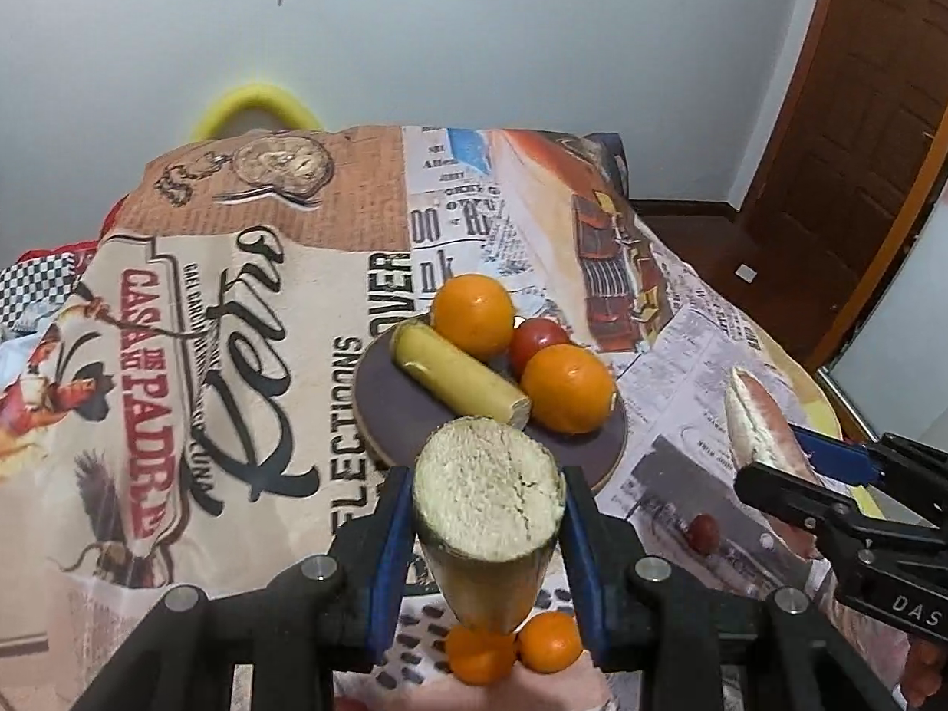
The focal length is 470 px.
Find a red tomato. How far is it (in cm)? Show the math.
Position in the image: (536, 333)
Endpoints: (509, 358), (557, 323)
Size in the image = sqrt((557 - 509)^2 + (358 - 323)^2) = 59 px
Physical size ≈ 4.5 cm
Distance from the camera = focal length * physical size / size in the image = 470 * 4.5 / 59 = 35.8 cm
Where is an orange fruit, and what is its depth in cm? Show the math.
Position in the image: (472, 309)
Endpoints: (438, 291), (512, 334)
Size in the image = sqrt((512 - 438)^2 + (334 - 291)^2) = 86 px
Physical size ≈ 6.1 cm
Distance from the camera = focal length * physical size / size in the image = 470 * 6.1 / 86 = 33.3 cm
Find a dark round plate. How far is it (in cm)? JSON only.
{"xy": [396, 413], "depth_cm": 30.4}
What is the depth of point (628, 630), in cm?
6.5
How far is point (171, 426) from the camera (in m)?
0.272
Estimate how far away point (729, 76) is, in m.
1.522
